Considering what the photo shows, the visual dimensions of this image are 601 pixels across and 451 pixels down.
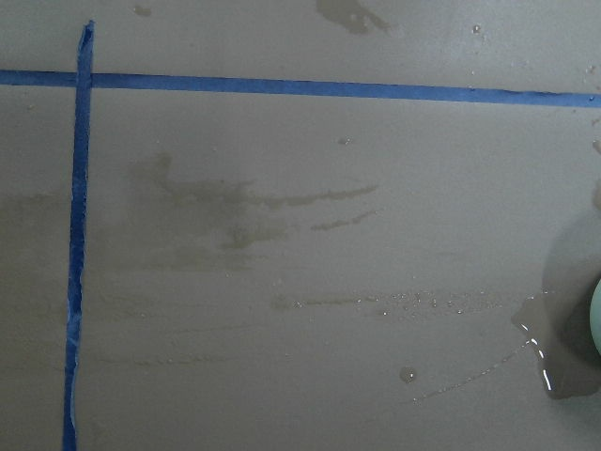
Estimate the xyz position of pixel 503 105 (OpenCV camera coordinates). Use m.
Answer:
(0.144, -0.087, 0.311)

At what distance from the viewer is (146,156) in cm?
29.8

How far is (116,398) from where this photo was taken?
293mm

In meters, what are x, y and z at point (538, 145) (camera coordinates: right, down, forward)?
(0.170, -0.059, 0.312)

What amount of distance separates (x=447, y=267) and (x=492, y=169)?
77 millimetres

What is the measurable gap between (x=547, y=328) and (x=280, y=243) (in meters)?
0.20

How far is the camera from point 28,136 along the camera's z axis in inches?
11.56

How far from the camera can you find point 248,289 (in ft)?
0.98

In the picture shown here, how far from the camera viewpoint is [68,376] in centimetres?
29.2

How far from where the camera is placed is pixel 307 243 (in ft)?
0.99

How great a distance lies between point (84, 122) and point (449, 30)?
0.859 feet

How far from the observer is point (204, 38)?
0.987ft

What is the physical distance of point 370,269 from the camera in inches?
11.97

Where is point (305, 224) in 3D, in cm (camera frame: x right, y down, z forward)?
(0.3, -0.3, 30.2)

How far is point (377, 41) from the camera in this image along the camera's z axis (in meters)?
0.31

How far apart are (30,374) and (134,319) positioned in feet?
0.25

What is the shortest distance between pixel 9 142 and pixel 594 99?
41.1 centimetres
